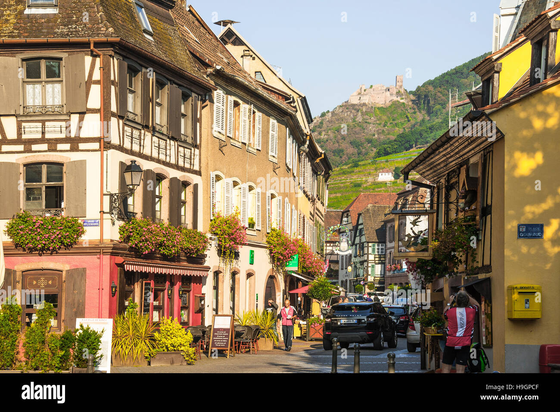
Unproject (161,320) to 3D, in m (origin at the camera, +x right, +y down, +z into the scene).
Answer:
(-3.31, 3.19, 21.41)

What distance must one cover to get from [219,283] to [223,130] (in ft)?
18.7

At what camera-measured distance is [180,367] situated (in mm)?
18438

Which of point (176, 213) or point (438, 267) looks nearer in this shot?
point (438, 267)

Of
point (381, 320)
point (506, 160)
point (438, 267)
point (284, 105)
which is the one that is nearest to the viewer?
point (506, 160)

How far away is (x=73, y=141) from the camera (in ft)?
70.2

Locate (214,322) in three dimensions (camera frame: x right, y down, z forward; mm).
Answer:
(-1919, 3397, 22344)

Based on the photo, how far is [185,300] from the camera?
25672mm

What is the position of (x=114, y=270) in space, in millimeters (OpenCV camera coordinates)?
(-4530, 1767, 20922)

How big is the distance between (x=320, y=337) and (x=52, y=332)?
14944 mm

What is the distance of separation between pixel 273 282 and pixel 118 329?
53.5 feet

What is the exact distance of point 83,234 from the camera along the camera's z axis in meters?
20.9

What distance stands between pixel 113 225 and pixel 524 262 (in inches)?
440

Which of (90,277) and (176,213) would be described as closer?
(90,277)

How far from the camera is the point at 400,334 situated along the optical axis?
41219mm

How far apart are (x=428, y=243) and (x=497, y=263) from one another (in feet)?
14.3

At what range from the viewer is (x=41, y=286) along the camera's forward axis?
20875mm

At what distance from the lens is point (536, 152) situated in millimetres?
15305

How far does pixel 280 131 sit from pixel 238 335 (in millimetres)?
14331

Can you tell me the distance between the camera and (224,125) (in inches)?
1127

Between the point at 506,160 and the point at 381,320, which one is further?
the point at 381,320

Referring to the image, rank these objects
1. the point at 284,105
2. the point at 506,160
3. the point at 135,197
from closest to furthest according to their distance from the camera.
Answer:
the point at 506,160
the point at 135,197
the point at 284,105

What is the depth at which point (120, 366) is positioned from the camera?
18.6 meters
